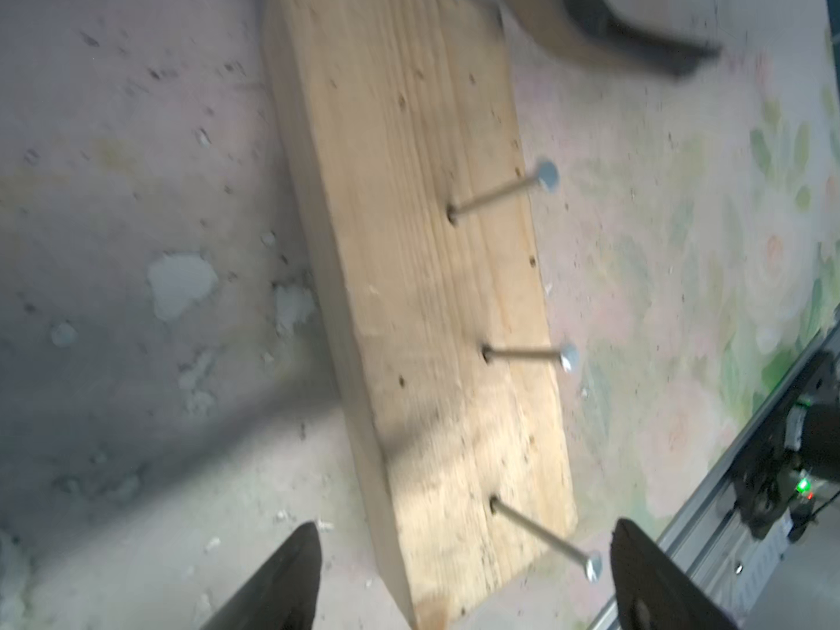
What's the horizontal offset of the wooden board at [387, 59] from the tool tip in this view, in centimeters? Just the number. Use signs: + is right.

-2.5

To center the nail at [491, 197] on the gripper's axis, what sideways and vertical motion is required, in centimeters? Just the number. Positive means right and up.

(0.9, 5.8)

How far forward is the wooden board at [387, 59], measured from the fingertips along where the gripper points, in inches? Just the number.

3.2

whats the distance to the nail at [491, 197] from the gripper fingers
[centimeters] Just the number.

9.9

